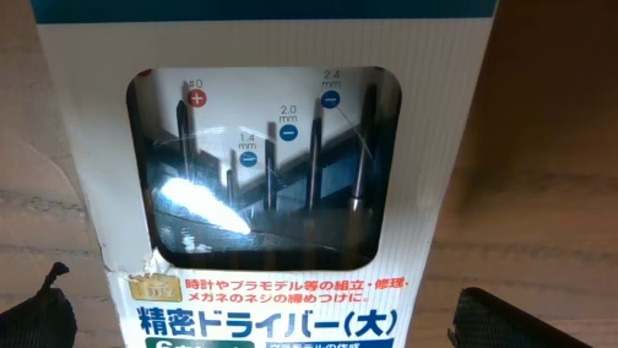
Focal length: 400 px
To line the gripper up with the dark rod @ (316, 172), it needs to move 13 mm right.
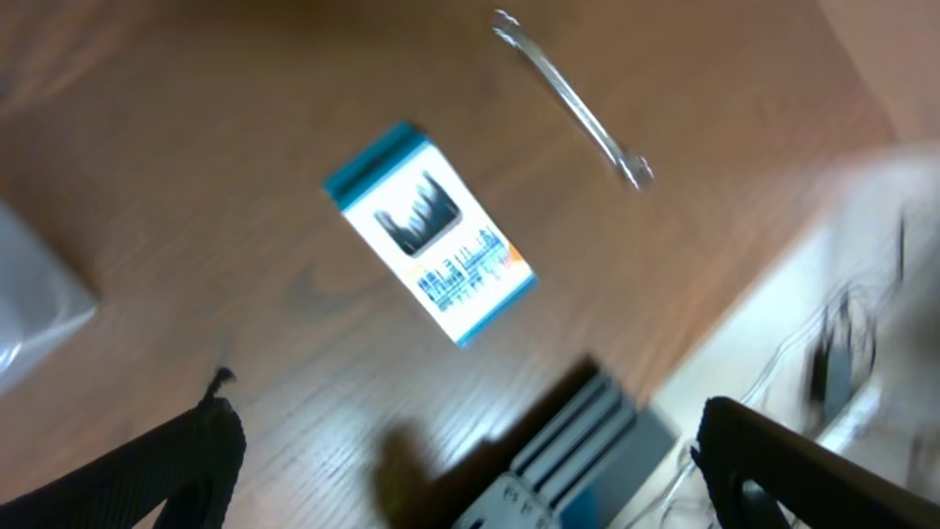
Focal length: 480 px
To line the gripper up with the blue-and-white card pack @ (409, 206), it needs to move 40 mm left.
